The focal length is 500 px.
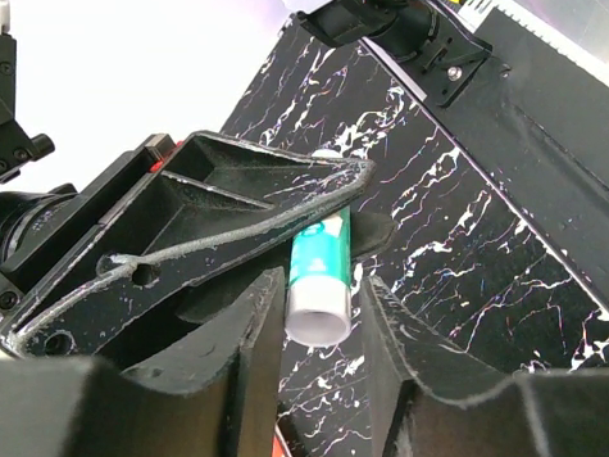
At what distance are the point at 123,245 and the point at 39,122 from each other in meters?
0.711

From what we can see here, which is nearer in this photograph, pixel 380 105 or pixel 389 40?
pixel 389 40

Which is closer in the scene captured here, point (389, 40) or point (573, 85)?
point (573, 85)

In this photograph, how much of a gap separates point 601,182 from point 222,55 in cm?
61.2

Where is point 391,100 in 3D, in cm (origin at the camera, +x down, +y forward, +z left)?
(-14.7, 56.8, -10.0)

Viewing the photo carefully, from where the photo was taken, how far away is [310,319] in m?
0.143

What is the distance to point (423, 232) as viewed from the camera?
1.654 feet

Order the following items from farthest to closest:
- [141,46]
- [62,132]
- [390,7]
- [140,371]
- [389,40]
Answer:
[62,132] > [141,46] > [389,40] > [390,7] > [140,371]

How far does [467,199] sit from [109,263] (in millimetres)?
380

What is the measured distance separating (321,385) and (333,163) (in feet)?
1.471

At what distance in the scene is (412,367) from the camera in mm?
81

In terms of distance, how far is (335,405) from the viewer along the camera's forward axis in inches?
21.69

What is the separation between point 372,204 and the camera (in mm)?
563

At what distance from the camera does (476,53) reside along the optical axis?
0.479m

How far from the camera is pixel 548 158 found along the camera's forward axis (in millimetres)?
420

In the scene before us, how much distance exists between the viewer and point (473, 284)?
1.491ft

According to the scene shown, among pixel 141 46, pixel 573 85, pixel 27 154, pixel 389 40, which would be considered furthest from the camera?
pixel 141 46

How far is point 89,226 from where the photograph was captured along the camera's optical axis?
0.187 meters

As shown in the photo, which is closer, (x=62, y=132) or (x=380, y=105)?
(x=380, y=105)

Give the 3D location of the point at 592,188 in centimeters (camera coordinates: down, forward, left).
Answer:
(-3.3, 38.8, -23.3)

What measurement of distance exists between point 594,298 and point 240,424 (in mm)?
384

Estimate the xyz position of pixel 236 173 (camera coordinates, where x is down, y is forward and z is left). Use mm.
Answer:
(-21, 195, 26)

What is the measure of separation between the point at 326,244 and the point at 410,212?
38.0 cm
